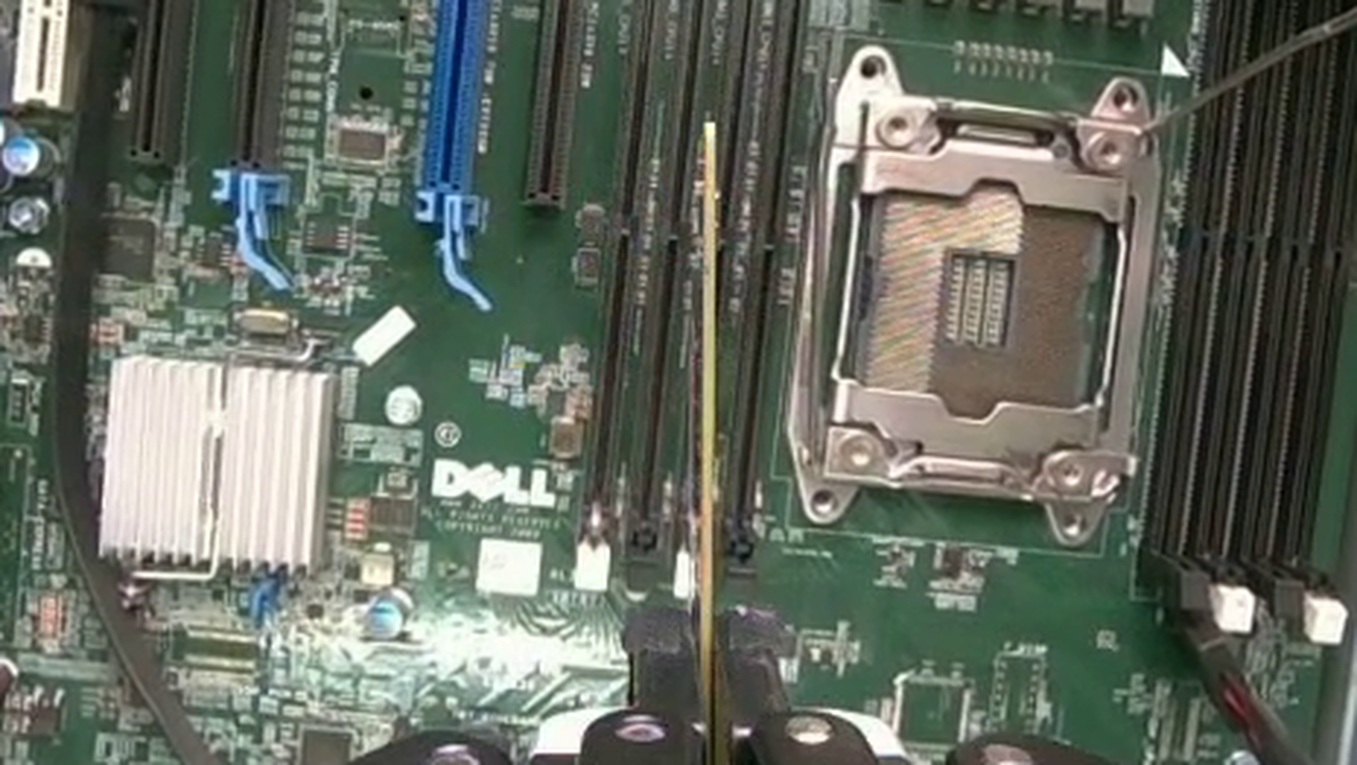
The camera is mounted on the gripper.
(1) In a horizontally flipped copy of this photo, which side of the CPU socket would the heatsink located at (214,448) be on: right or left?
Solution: Right.
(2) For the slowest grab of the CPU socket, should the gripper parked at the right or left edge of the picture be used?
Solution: Left.
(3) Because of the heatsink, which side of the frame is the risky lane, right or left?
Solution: Left.
